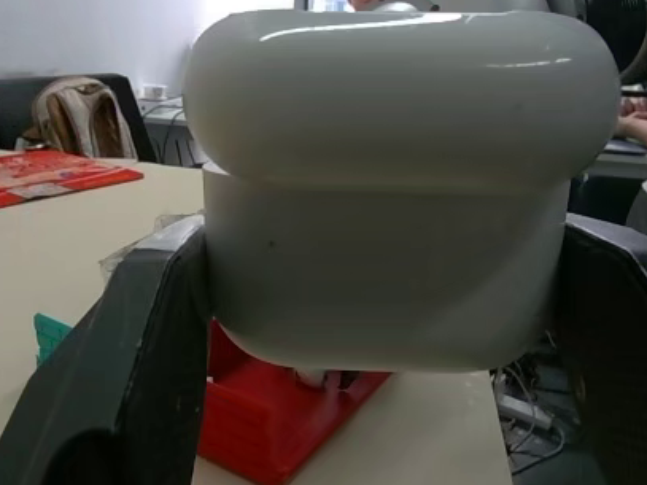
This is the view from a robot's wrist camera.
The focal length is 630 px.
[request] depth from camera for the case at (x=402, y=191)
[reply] 3.2 in
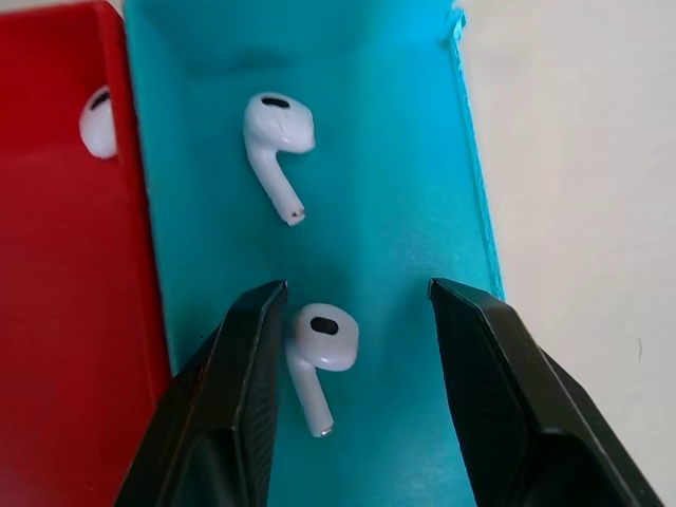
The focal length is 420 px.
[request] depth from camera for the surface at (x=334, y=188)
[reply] 4.3 in
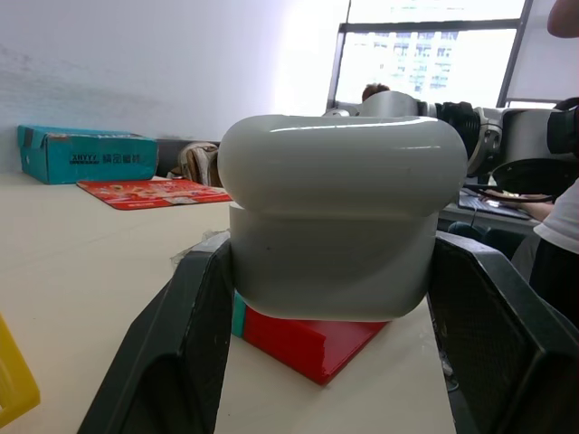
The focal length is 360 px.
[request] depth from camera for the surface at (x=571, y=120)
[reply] 11.6 in
